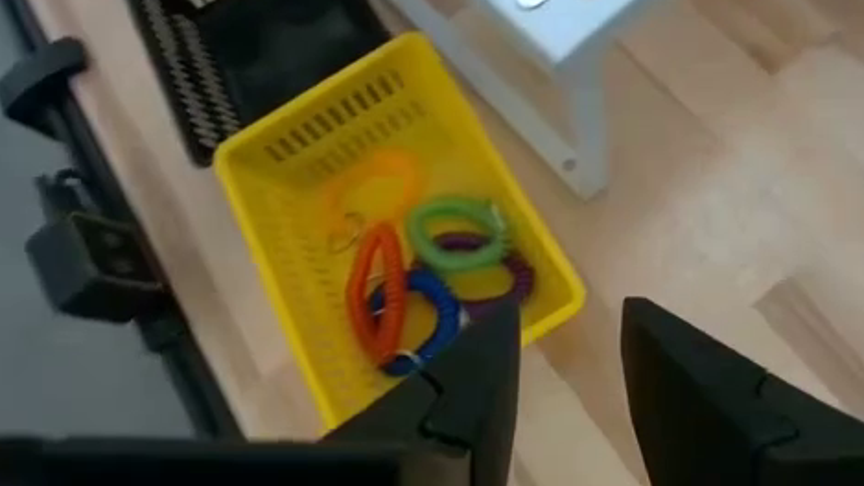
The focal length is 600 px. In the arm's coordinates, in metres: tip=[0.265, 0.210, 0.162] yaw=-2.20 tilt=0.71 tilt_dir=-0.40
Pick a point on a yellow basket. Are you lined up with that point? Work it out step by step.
Yellow basket: pixel (284, 161)
Going straight down, the gripper lands at: (611, 380)
Error right in the picture ≈ -0.155 m
Error up in the picture ≈ 0.105 m
Picture right, in the arm's axes = (cos(yaw), sin(yaw)) = (cos(-2.20), sin(-2.20)) = (-0.589, -0.808)
Picture up, in the arm's axes = (-sin(yaw), cos(yaw)) = (0.808, -0.589)
Move = error right × picture right + error up × picture up = -0.155 × (-0.589, -0.808) + 0.105 × (0.808, -0.589) = (0.176, 0.063) m
Goal = tip + move = (0.265, 0.210) + (0.176, 0.063) = (0.441, 0.273) m
Distance to move = √(0.176² + 0.063²) = 0.187 m
Lined up (within 0.02 m)? 0.187 ≥ 0.02, so no
